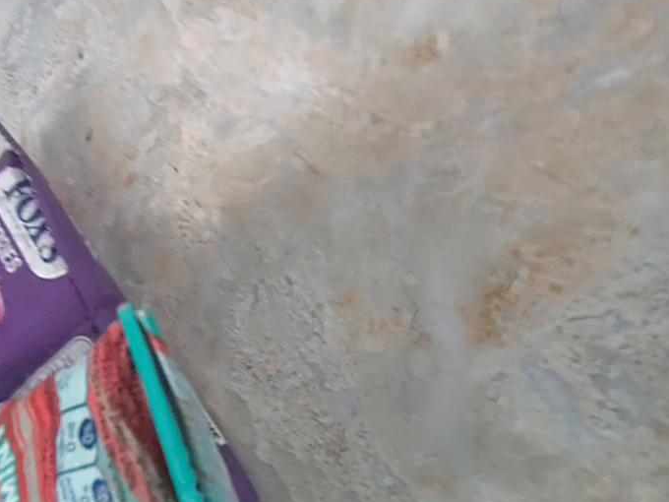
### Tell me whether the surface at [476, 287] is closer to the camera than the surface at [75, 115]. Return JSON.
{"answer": true}

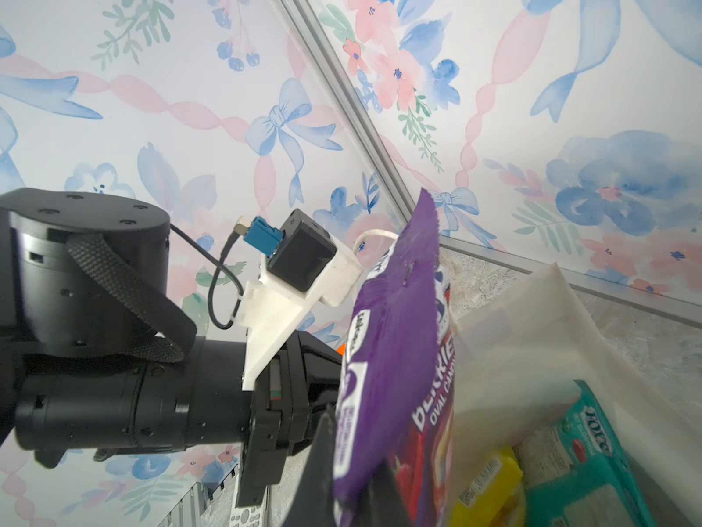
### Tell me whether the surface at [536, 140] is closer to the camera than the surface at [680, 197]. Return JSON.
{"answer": false}

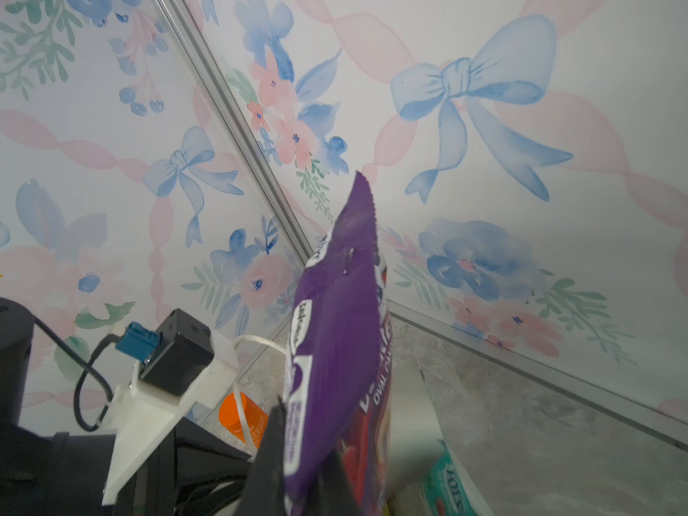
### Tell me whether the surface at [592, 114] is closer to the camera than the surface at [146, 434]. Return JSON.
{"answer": false}

